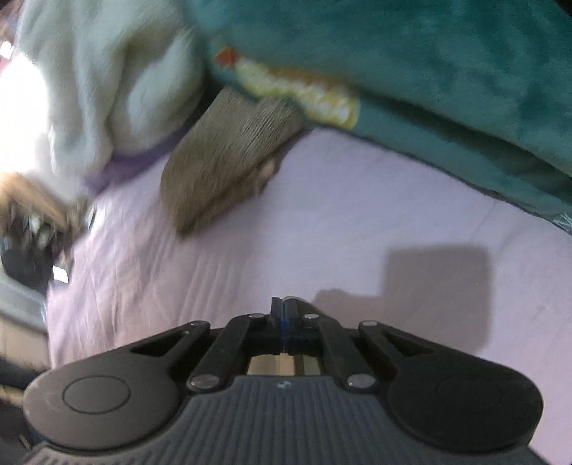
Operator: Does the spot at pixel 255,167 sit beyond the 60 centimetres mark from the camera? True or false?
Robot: false
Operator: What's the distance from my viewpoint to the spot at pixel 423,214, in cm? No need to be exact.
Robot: The depth is 22 centimetres.
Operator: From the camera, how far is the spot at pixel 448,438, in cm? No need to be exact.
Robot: 3 centimetres from the camera.
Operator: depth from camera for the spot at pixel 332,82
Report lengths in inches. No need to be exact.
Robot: That's 10 inches.
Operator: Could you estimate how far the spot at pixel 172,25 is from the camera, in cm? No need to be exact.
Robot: Estimated at 29 centimetres.
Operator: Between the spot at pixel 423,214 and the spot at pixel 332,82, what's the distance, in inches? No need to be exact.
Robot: Best guess: 7 inches.
